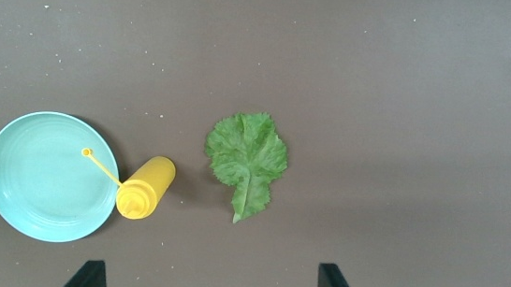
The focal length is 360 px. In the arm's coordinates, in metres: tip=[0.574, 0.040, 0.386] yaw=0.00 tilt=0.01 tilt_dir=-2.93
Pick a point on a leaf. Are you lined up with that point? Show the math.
Leaf: pixel (246, 150)
Spot straight below the gripper: (232, 150)
Gap right in the picture ≈ 0.021 m
Gap up in the picture ≈ -0.001 m
Picture right, in the arm's axes = (cos(yaw), sin(yaw)) = (cos(0.00), sin(0.00)) = (1.000, 0.000)
Picture up, in the arm's axes = (-sin(yaw), cos(yaw)) = (0.000, 1.000)
Move = gap right · picture right + gap up · picture up = 0.021 · (1.000, 0.000) + (-0.001) · (0.000, 1.000) = (0.021, -0.001) m
Target = tip + move = (0.574, 0.040) + (0.021, -0.001) = (0.595, 0.039) m
Distance to move = √(0.021² + (-0.001)²) = 0.021 m
Lined up (within 0.02 m)? 0.021 ≥ 0.02, so no
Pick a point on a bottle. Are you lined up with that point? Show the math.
Bottle: pixel (139, 193)
Spot straight below the gripper: (232, 150)
Gap right in the picture ≈ -0.101 m
Gap up in the picture ≈ -0.028 m
Picture right, in the arm's axes = (cos(yaw), sin(yaw)) = (cos(0.00), sin(0.00)) = (1.000, 0.000)
Picture up, in the arm's axes = (-sin(yaw), cos(yaw)) = (0.000, 1.000)
Move = gap right · picture right + gap up · picture up = -0.101 · (1.000, 0.000) + (-0.028) · (0.000, 1.000) = (-0.101, -0.028) m
Target = tip + move = (0.574, 0.040) + (-0.101, -0.028) = (0.473, 0.012) m
Distance to move = √((-0.101)² + (-0.028)²) = 0.105 m
Lined up (within 0.02 m)? 0.105 ≥ 0.02, so no
